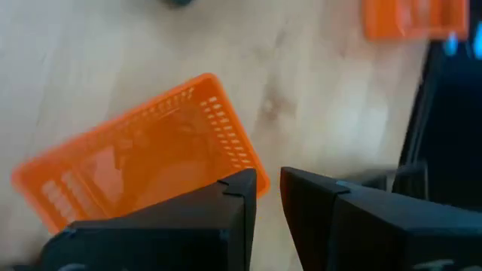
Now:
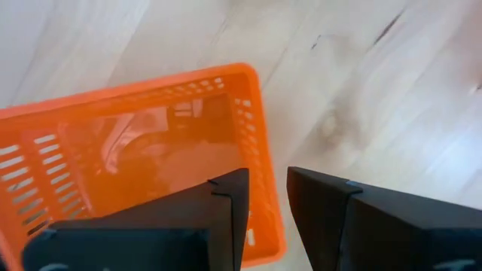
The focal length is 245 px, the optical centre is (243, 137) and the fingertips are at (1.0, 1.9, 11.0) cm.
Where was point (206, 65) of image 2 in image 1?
[177, 83]
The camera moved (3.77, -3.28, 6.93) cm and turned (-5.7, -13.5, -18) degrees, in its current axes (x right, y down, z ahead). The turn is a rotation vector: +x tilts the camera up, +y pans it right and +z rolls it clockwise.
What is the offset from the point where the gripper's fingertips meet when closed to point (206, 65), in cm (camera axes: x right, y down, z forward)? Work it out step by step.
Match in image 1: (177, 83)
Lens distortion: small
Without the rotation = (177, 83) rotated by (5.7, 13.5, 18) degrees = (258, 50)
Parallax in x = 258 - 206 = 52 px
Pixels from centre = 258 - 243 = 15 px
Depth = (focal length × move right - pixels from centre × move ahead) / parallax = (245 × 3.77 - 15 × 6.93) / 52 = (923.65 - 103.95) / 52 = 819.7 / 52 = 15.8 cm
Right of the camera = (x - centre x) × depth / focal length = (206 - 243) × 15.8 / 245 = -2.4 cm
Down from the camera = (y - centre y) × depth / focal length = (65 - 137) × 15.8 / 245 = -4.6 cm
Offset = (right, down, depth) - fingertips = (-2.4, -4.6, 15.8) - (1.0, 1.9, 11.0) = (-3.4, -6.5, 4.8) cm
Between the fingers? no
